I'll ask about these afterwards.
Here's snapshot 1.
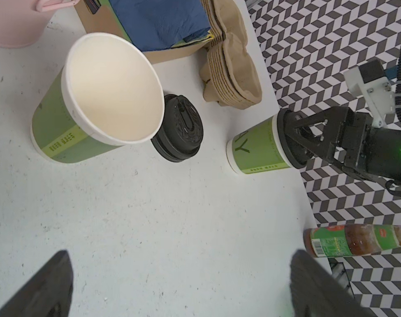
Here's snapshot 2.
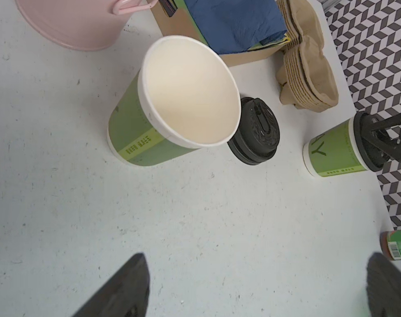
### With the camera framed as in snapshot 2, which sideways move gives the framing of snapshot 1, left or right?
right

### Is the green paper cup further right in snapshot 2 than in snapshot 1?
yes

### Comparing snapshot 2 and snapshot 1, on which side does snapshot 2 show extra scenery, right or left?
left

